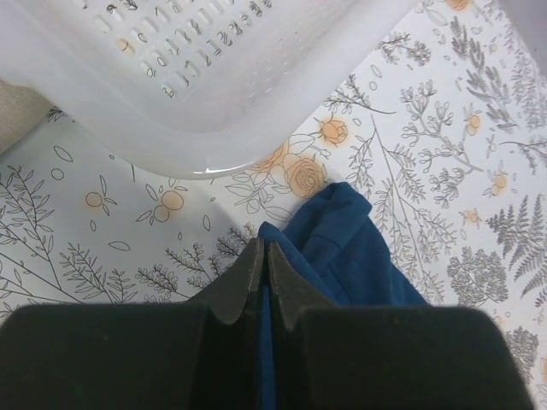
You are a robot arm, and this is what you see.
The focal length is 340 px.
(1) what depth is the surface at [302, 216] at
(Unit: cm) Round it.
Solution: Approximately 22 cm.
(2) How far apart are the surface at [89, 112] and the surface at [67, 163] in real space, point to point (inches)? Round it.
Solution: My estimate is 4 in.
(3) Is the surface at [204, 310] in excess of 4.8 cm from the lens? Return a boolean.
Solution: False
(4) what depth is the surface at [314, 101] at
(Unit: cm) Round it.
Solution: I'd estimate 11 cm.
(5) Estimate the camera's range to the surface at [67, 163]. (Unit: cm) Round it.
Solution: It's roughly 18 cm from the lens.
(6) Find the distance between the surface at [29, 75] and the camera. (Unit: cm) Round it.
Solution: Looks like 8 cm.
